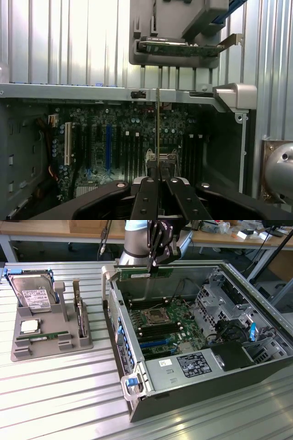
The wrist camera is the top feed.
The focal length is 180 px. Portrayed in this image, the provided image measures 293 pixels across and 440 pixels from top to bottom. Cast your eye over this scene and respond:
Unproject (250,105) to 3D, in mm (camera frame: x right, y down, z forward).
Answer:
(147, -9, 252)

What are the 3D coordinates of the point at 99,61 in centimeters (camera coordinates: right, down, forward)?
(-10.1, -11.0, 39.0)

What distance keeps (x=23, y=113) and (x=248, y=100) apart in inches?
13.10

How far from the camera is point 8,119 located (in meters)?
0.238

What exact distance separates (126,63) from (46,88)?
20.8 centimetres

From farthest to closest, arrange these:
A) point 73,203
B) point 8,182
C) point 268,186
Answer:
point 268,186 → point 8,182 → point 73,203

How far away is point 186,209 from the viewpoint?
76mm

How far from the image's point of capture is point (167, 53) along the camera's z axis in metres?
0.367

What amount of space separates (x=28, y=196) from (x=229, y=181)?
1.093ft

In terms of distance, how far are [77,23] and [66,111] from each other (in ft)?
0.623

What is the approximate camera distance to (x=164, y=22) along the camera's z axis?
1.298 feet

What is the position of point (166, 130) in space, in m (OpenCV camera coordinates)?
(0.043, 0.040, 0.385)

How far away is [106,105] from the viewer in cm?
37.9

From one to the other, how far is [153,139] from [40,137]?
0.218m

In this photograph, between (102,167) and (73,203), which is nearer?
(73,203)

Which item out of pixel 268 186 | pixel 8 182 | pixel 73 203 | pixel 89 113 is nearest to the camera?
pixel 73 203

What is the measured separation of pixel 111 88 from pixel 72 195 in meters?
0.275

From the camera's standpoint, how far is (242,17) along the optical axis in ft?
1.402

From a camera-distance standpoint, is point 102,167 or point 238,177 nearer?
point 238,177

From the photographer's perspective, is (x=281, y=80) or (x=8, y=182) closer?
(x=8, y=182)

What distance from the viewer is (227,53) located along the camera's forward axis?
0.426m

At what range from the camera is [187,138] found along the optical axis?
0.396m

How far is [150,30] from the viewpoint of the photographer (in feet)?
1.240
